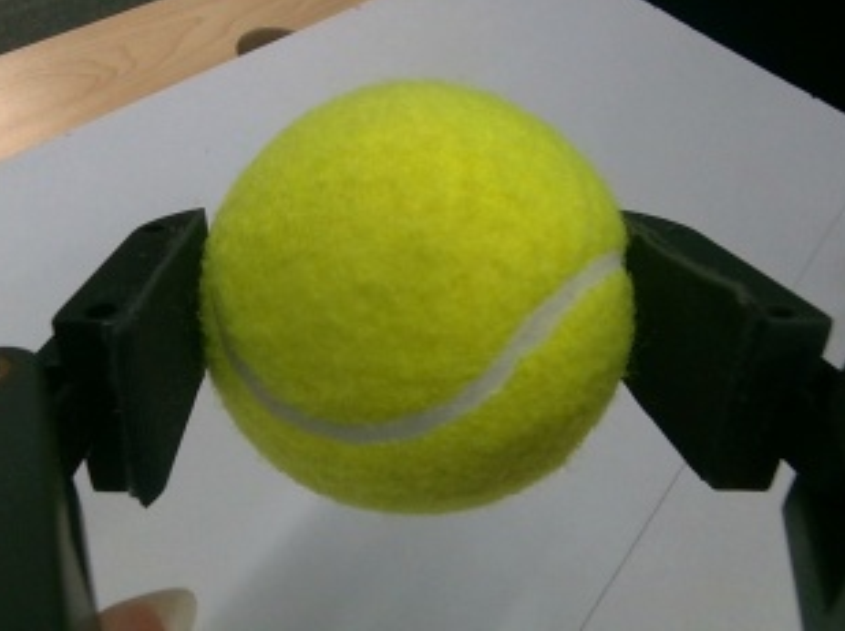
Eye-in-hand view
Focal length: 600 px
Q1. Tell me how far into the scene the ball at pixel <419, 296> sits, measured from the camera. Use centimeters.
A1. I'd say 6.1 centimeters.

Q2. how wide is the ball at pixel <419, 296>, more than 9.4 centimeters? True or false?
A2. False.

